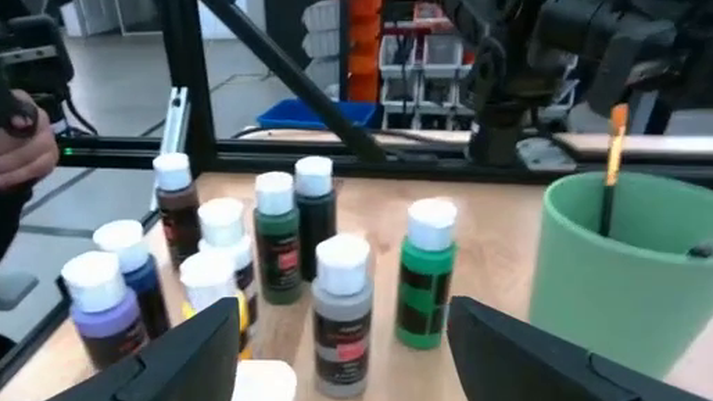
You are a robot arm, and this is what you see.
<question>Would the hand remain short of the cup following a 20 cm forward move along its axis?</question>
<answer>Nope</answer>
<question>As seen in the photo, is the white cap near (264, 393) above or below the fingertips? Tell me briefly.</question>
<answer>The white cap near (264, 393) appears below the fingertips in the photo.</answer>
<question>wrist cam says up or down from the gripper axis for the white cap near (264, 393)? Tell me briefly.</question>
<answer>That's a move down.</answer>
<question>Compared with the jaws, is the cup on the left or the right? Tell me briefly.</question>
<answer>Right!</answer>
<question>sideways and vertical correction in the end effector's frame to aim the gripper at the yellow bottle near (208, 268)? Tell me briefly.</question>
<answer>It's 6 cm left and 4 cm down.</answer>
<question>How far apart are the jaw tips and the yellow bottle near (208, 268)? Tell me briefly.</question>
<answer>About 13 cm from the yellow bottle near (208, 268).</answer>
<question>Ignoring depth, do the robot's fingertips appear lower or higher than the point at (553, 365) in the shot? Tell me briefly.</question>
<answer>In the shot, the robot's fingertips appear higher than the point at (553, 365).</answer>
